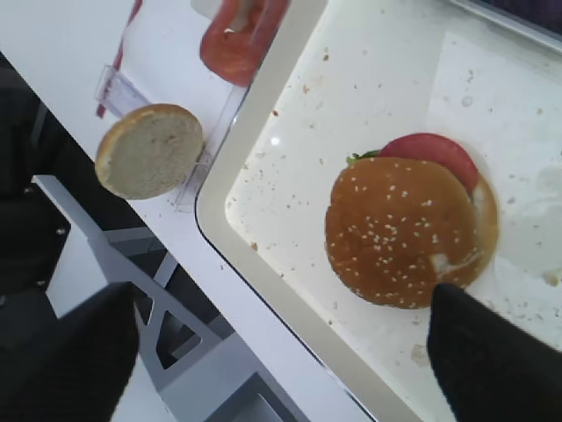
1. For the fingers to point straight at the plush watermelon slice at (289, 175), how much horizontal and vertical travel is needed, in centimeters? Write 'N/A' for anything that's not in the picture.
N/A
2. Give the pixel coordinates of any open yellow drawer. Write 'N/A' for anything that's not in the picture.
N/A
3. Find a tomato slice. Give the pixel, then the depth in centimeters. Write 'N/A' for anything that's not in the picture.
(435, 149), 23.1 cm
